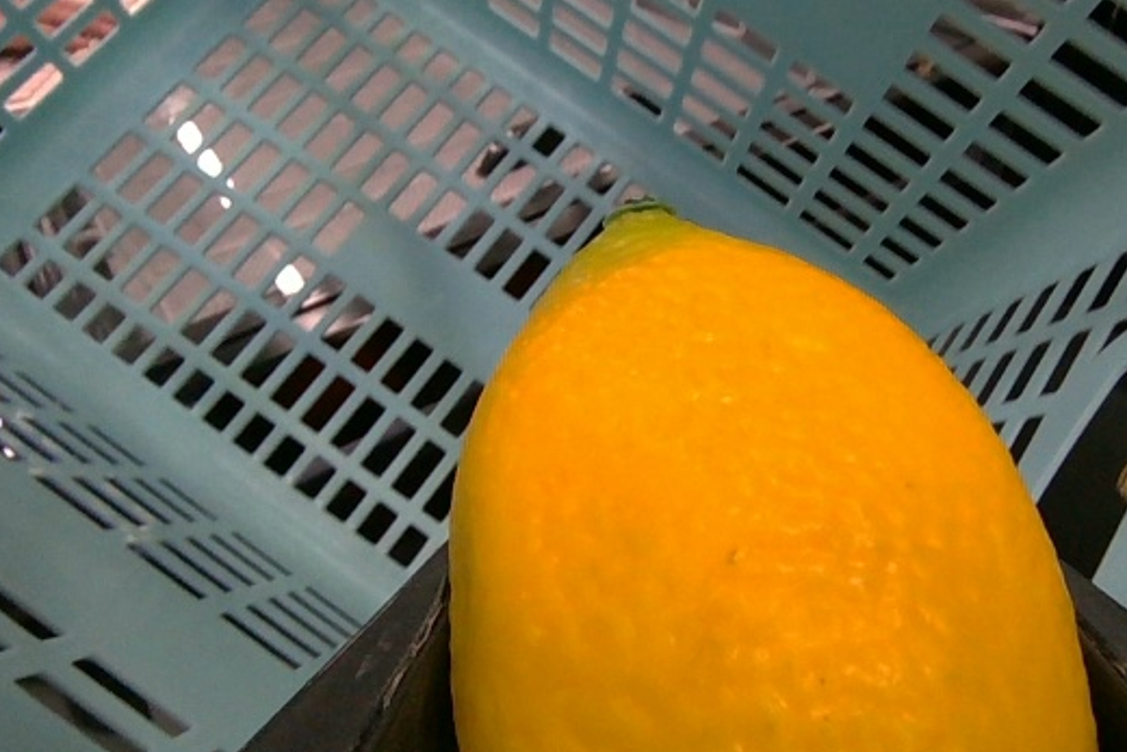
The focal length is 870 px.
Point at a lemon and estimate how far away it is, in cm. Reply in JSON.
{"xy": [766, 627], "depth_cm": 6.2}
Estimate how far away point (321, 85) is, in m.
0.347
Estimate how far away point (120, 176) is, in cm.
32.9
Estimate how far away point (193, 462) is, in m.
0.311
